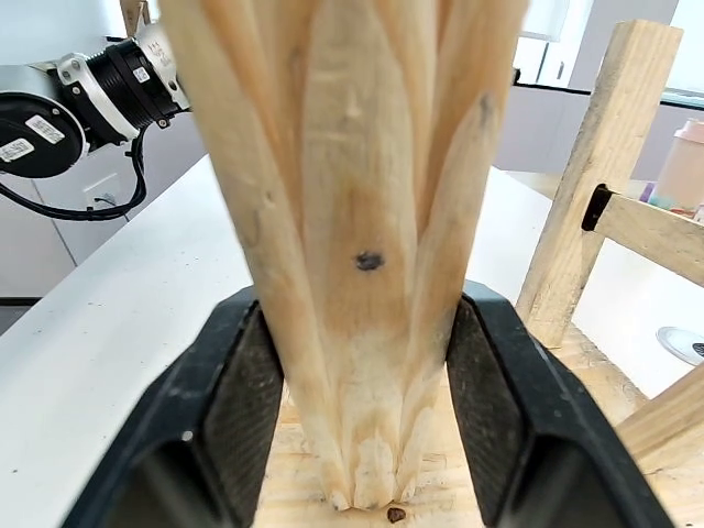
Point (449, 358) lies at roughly 3 in from the camera.
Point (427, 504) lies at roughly 5 in from the camera.
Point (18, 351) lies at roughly 9 in from the camera.
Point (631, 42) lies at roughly 6 in from the camera.
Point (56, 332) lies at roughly 10 in from the camera.
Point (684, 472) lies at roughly 6 in from the camera.
